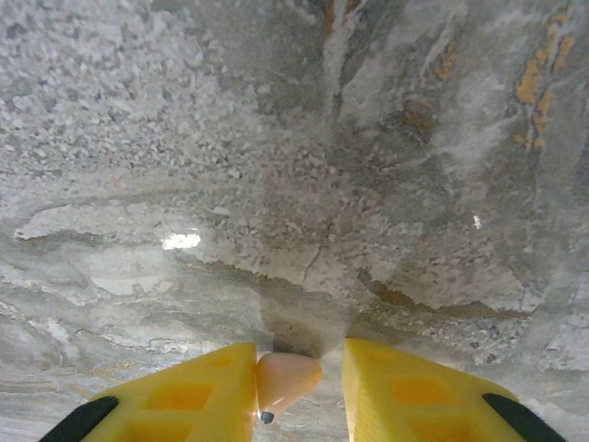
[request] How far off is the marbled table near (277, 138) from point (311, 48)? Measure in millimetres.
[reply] ~16 millimetres
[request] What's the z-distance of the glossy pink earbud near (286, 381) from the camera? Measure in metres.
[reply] ~0.089 metres
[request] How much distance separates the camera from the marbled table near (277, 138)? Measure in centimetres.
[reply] ~6.5 centimetres
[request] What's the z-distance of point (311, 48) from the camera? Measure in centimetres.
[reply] ~5.7 centimetres
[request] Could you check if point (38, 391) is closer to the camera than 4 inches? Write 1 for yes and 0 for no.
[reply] 0
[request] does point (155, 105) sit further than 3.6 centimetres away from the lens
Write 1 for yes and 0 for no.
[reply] 1
